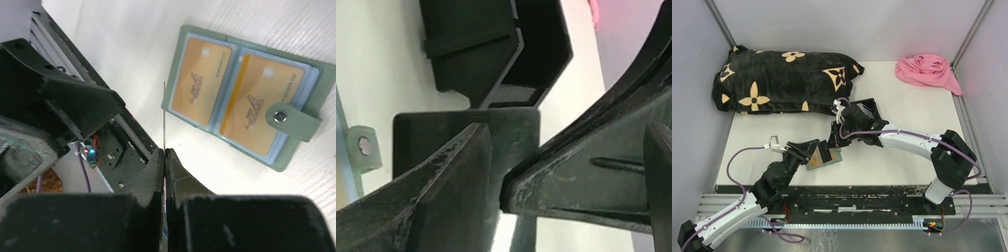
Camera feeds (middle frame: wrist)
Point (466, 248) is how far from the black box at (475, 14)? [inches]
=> 10.4 inches
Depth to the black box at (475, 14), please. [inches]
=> 14.0 inches
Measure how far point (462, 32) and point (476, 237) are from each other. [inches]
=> 10.0 inches
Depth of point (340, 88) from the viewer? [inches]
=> 11.7 inches
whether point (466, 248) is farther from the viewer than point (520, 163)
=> no
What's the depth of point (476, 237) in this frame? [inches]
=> 5.0 inches
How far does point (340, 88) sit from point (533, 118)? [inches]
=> 6.0 inches
